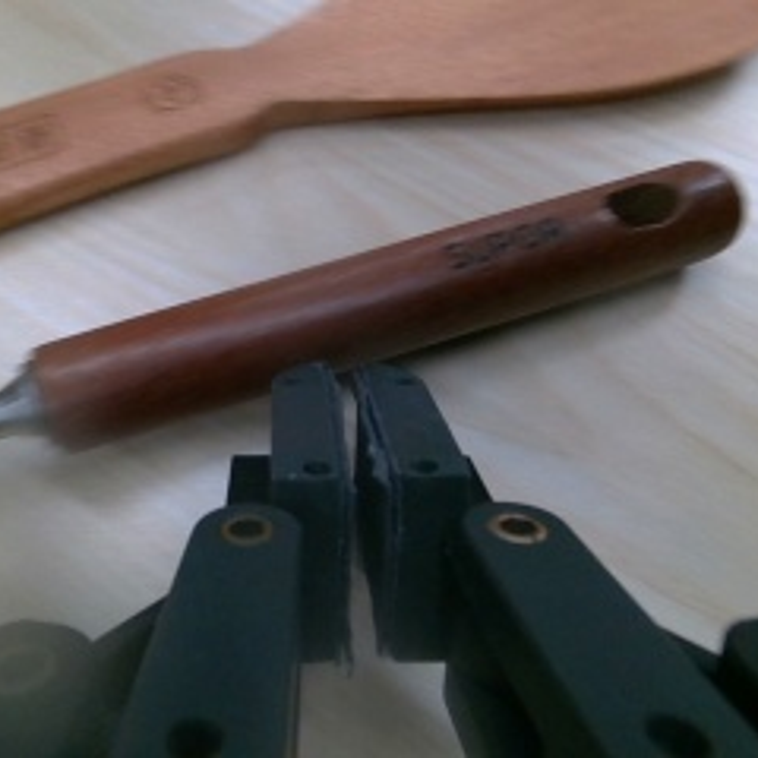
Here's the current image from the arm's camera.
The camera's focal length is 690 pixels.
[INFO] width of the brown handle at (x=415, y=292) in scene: 0.7 inches
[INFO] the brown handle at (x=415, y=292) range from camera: 4.3 inches
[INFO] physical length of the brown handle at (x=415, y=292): 4.6 inches
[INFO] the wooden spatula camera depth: 5.7 inches
